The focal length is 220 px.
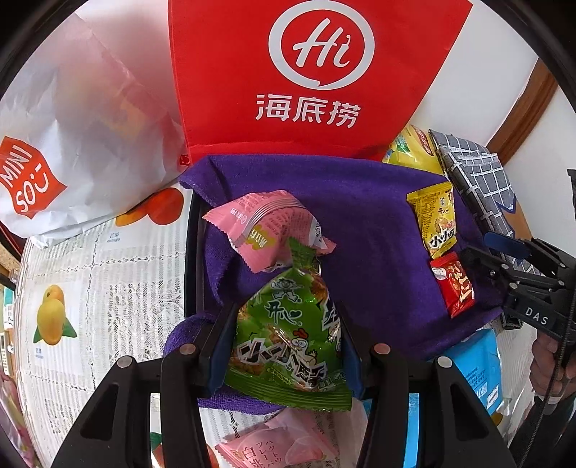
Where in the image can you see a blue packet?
[479,368]

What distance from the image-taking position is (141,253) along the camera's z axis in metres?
0.174

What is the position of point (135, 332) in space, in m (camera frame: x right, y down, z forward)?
(-0.122, 0.067, 0.142)

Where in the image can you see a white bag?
(71, 144)

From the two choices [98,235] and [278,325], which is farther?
[98,235]

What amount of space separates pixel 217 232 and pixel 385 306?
0.159 metres

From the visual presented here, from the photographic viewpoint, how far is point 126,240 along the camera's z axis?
0.177m

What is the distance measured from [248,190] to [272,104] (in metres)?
0.088

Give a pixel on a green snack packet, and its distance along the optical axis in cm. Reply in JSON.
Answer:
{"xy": [291, 341], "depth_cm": 8.6}

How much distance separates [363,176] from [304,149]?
3.03 inches

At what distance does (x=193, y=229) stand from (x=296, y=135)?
0.423 feet

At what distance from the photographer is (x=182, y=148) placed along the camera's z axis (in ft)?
0.723

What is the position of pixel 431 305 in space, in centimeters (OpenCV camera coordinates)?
(15.0, 5.7, 18.6)

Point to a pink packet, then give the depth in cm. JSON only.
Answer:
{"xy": [270, 229], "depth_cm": 13.9}

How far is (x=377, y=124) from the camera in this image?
0.183 m

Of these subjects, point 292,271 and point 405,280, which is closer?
point 292,271

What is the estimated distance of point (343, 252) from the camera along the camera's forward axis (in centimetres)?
20.1

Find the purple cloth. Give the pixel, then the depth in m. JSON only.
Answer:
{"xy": [360, 222], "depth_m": 0.220}

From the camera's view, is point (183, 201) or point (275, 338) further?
point (183, 201)

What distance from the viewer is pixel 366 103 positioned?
0.528ft

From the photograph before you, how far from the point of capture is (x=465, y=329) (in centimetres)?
16.6

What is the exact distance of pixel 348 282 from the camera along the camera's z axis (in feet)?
0.616
